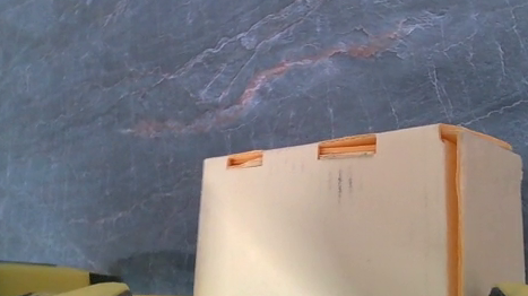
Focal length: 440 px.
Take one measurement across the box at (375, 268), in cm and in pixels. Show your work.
Physical size ≈ 10.4 cm
Edges: (196, 268), (522, 268)
Size in the image = 522 - 196 = 326 px
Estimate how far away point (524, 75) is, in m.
0.151
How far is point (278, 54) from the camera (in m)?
0.210
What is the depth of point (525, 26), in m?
0.154
